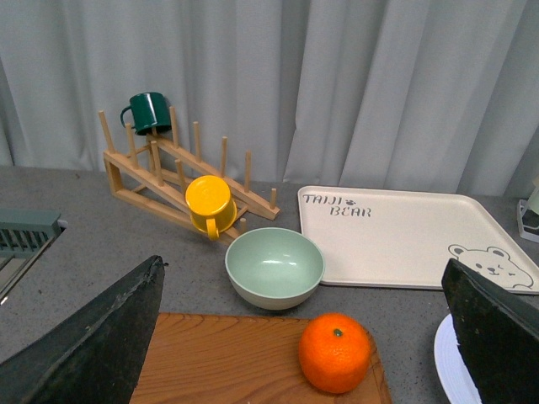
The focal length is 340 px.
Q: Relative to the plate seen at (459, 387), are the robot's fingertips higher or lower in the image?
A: higher
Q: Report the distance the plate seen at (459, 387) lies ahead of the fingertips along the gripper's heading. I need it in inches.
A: 5.1 inches
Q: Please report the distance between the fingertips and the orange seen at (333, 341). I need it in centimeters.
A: 26.4 centimeters
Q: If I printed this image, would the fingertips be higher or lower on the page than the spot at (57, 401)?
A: higher
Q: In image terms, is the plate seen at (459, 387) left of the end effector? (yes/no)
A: no
